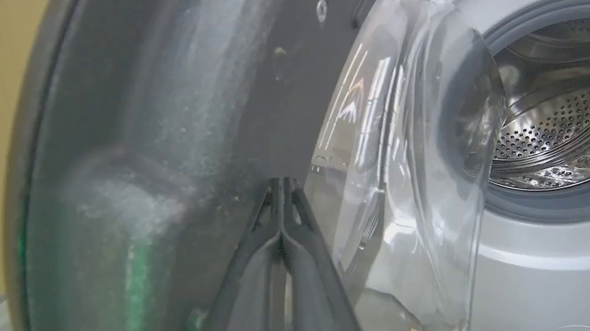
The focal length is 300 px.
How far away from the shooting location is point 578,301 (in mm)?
492

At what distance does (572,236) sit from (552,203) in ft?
0.206

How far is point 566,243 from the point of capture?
47.5cm

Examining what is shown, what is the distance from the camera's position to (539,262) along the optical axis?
49.5cm

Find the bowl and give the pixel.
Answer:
(417,200)

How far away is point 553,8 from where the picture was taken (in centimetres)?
35.9

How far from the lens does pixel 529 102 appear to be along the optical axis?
2.281ft

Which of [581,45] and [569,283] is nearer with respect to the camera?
[569,283]

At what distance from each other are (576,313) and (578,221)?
0.189 m

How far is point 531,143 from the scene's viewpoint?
70.6cm

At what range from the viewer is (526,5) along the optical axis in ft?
1.218

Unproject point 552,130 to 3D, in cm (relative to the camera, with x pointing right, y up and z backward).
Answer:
(59.3, 8.0, -67.1)

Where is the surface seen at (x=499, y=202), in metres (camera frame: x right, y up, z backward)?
(0.345, -0.063, -0.498)

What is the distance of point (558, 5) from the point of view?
14.01 inches

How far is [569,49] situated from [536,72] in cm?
7.2

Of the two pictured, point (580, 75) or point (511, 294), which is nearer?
point (511, 294)

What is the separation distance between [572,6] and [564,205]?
0.974 feet
